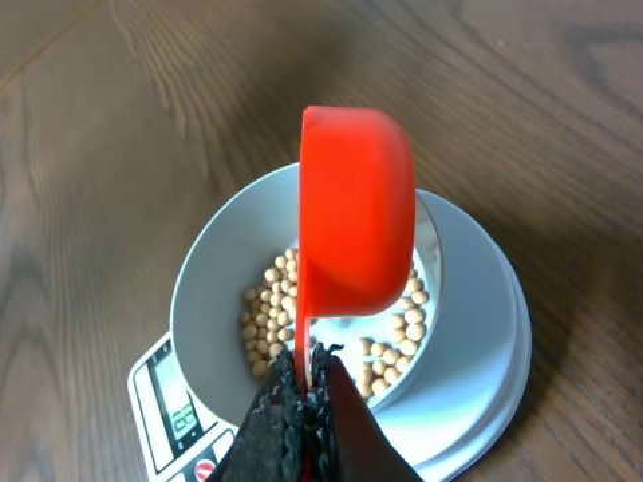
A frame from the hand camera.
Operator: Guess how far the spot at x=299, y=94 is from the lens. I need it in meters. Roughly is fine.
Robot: About 0.37 m from the camera.
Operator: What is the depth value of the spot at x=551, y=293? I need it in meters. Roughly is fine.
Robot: Looks like 0.22 m.
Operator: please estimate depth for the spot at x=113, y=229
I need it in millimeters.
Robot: Around 383 mm.
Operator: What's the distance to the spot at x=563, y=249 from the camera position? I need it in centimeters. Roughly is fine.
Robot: 22 cm or so.
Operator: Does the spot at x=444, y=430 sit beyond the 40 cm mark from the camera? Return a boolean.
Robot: false
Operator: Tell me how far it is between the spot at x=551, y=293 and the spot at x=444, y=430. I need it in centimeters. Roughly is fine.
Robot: Roughly 9 cm.
